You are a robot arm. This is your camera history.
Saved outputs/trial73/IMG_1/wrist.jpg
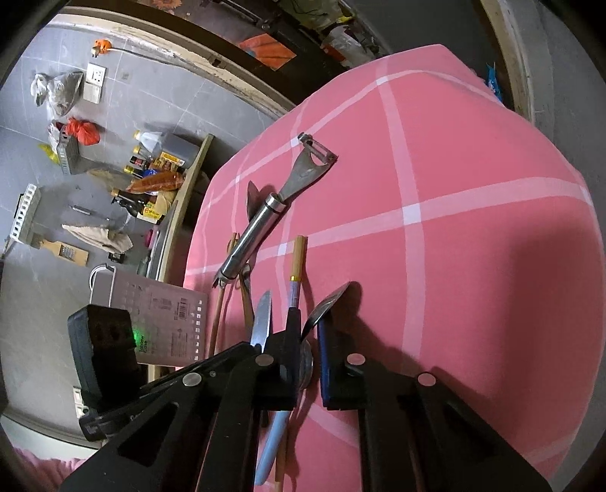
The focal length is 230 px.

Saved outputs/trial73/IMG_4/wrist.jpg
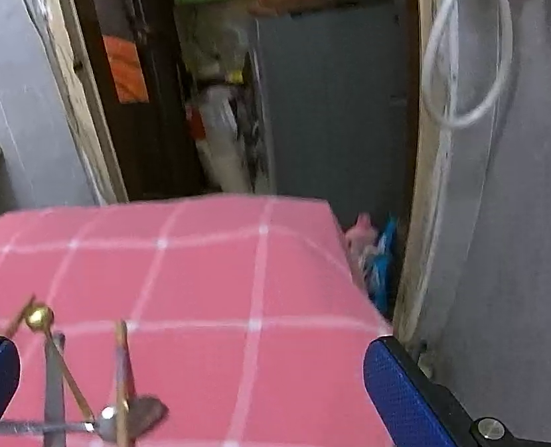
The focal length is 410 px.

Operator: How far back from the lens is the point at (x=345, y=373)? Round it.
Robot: 26 cm
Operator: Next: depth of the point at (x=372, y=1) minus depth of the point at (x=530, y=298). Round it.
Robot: 37 cm
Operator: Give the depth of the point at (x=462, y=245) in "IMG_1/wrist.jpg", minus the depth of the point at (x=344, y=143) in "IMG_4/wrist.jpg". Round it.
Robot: -110 cm
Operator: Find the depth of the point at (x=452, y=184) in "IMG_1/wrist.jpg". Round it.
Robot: 8 cm
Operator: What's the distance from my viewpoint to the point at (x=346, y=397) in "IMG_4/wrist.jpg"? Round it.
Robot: 25 cm
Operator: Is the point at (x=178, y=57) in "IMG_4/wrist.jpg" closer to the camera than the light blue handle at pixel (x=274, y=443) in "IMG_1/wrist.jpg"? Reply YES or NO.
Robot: NO
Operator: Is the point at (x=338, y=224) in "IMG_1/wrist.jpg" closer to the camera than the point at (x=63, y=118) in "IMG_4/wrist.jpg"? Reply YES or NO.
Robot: YES
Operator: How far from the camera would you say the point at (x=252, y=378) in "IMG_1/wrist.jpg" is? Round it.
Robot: 7 cm
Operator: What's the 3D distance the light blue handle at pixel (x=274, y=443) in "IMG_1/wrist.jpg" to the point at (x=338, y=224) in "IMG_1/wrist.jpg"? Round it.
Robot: 14 cm
